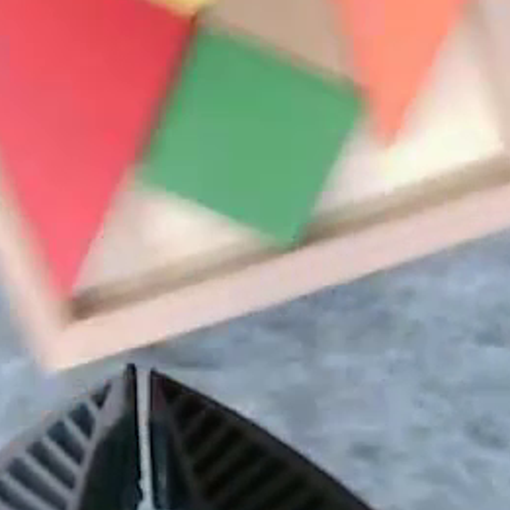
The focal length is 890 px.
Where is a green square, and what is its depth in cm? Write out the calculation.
Position in the image: (253, 133)
Edges: (169, 101), (331, 169)
Span in pixels = sqrt((331 - 169)**2 + (169 - 101)**2) = 176 px
True span ~ 3.5 cm
Depth = focal length * true span / span in pixels = 890 * 3.5 / 176 = 17.7 cm
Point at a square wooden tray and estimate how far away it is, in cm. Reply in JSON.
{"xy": [174, 270], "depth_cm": 19.1}
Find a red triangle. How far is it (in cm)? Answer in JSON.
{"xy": [65, 59], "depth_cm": 16.9}
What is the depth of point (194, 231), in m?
0.190
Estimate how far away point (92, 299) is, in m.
0.192
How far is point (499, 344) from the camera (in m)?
0.206
